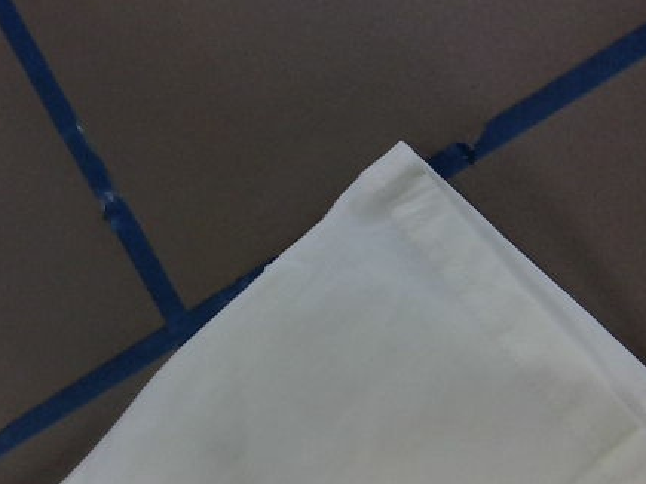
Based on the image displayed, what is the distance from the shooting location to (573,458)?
0.23 meters

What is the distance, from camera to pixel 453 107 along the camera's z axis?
0.25 meters

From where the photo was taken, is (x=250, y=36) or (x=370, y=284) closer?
(x=370, y=284)

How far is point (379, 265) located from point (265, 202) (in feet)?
0.17

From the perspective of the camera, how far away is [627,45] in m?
0.24

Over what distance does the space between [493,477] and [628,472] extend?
44 millimetres

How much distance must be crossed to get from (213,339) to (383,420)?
0.07 metres

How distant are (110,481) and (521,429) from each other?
0.510 feet

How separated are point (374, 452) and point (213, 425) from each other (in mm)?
62

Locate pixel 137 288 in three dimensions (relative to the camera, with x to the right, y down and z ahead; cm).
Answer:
(-7.4, 1.9, 27.3)

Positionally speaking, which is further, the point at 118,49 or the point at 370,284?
the point at 118,49

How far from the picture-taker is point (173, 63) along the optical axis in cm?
27.5

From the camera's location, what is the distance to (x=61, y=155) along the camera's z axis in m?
0.28

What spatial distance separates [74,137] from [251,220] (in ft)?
0.28

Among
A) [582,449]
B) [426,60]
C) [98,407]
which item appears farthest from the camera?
[98,407]

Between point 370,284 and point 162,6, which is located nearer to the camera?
point 370,284

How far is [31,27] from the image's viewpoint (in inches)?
11.42

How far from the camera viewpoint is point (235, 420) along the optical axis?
0.839ft

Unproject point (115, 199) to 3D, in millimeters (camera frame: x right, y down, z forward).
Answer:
(-84, -17, 277)

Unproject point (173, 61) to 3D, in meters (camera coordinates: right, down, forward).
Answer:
(-0.059, -0.072, 0.275)

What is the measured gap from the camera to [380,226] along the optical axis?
24.7 cm

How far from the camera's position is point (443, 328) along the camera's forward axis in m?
0.24

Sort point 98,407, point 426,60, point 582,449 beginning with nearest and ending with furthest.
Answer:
point 582,449 → point 426,60 → point 98,407
